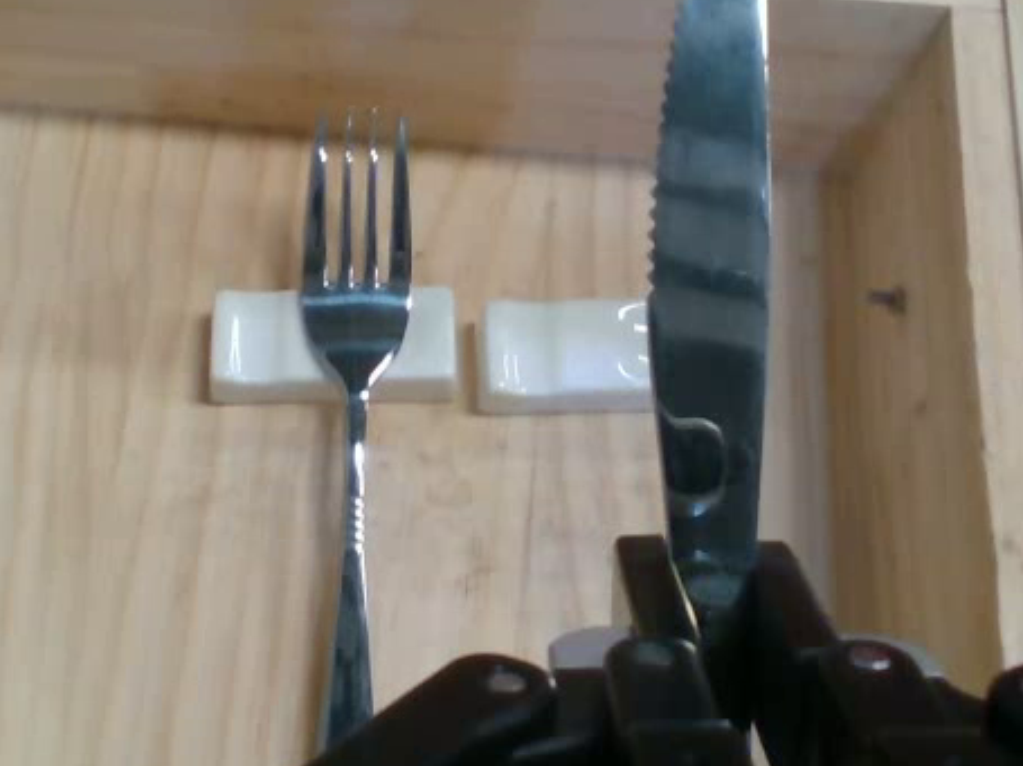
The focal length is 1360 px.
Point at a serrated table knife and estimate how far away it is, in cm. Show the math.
Position in the image: (711, 239)
Endpoints: (654, 265), (768, 267)
Size in the image = √((768 - 654)² + (267 - 265)²) = 114 px
Physical size ≈ 1.3 cm
Depth = focal length × physical size / size in the image = 1360 × 1.3 / 114 = 15.5 cm
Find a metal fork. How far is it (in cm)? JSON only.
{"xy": [358, 351], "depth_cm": 41.2}
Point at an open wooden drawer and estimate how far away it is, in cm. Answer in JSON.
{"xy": [412, 16], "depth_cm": 40.6}
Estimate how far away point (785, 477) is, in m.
0.425
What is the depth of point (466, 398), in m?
0.428
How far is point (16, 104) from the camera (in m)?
0.460
